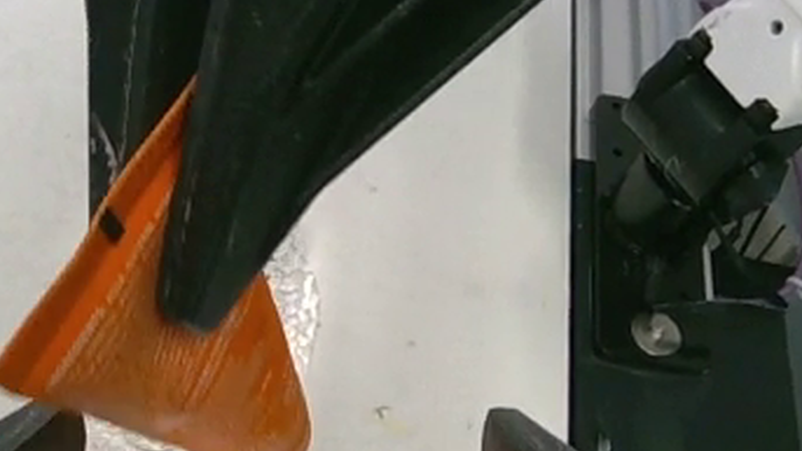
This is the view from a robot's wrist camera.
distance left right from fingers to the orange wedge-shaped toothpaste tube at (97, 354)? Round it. For the fingers to line up with the orange wedge-shaped toothpaste tube at (97, 354), the hand should shift 2 cm left.
